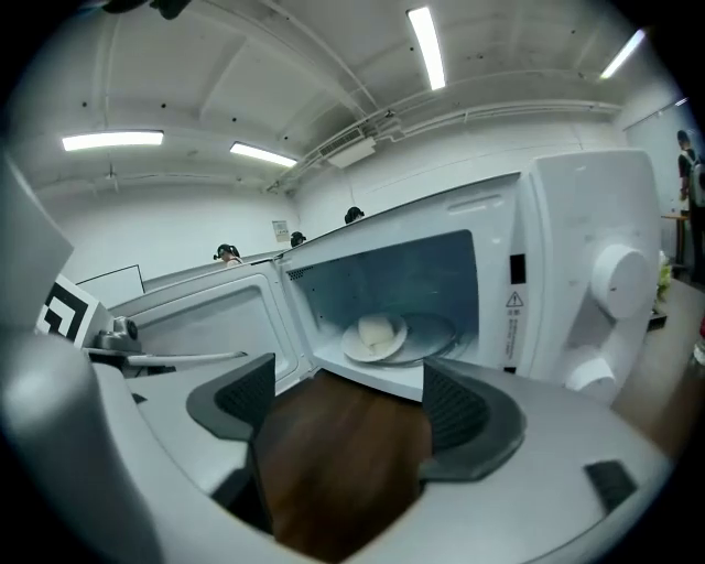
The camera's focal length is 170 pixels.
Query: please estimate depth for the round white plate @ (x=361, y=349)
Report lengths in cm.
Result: 28 cm
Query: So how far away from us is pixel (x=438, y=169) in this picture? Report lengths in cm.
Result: 258 cm
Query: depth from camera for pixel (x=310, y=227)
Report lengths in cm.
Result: 445 cm
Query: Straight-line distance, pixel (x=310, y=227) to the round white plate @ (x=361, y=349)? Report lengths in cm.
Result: 459 cm
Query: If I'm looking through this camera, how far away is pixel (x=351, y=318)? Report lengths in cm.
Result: 44 cm
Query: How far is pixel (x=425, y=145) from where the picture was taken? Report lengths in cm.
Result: 254 cm
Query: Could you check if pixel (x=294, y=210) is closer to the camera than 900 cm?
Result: yes
